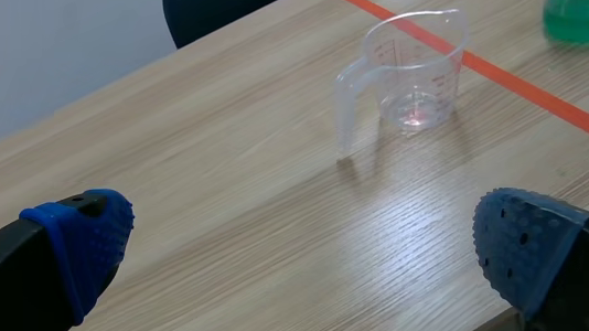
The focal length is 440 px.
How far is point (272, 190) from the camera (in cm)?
43.0
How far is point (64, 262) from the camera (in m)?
0.088
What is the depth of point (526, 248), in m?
0.090
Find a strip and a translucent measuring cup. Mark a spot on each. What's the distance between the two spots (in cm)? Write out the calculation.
Strip: at (566, 110), depth ~ 38.9 cm
Translucent measuring cup: at (418, 71), depth ~ 36.4 cm
Offset in the image plane ~ 14.7 cm
Depth offset = 38.9 - 36.4 = 2.5 cm
Total distance = sqrt(offset in the image plane**2 + depth offset**2) = sqrt(14.7**2 + 2.5**2) = 14.9 cm
